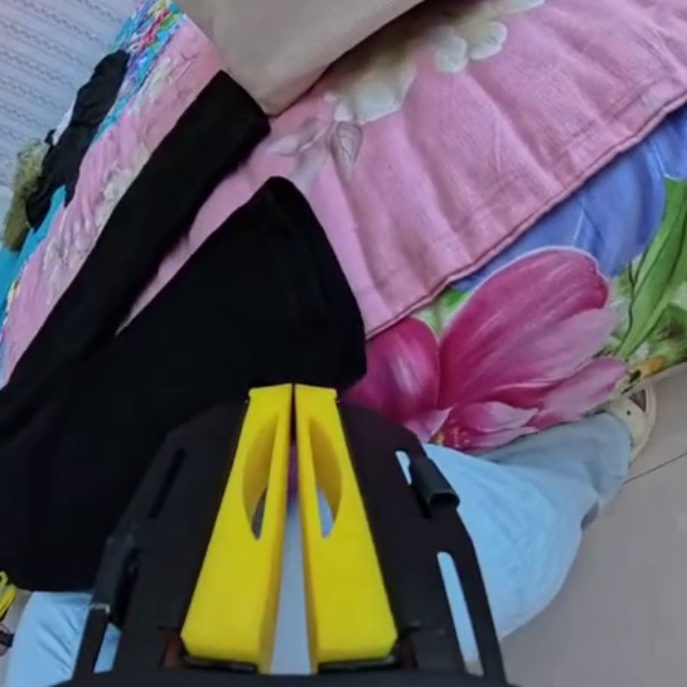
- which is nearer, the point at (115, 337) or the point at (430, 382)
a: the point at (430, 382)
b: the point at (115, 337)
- a
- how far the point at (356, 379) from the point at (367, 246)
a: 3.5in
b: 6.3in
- a
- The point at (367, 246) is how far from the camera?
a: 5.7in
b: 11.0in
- b
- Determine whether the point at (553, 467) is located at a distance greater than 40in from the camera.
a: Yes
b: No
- b
